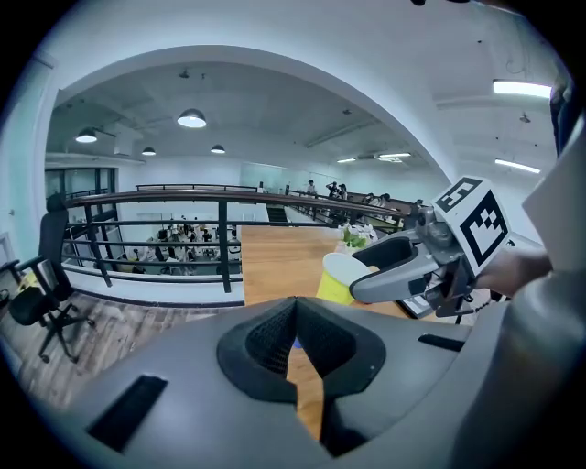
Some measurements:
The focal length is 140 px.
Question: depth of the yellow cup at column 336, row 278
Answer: 16 centimetres

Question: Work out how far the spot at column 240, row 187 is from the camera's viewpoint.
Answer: 557 centimetres

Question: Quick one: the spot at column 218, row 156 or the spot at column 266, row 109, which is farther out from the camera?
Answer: the spot at column 218, row 156

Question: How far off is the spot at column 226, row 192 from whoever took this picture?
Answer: 93 centimetres

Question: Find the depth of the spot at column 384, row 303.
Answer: 37 centimetres

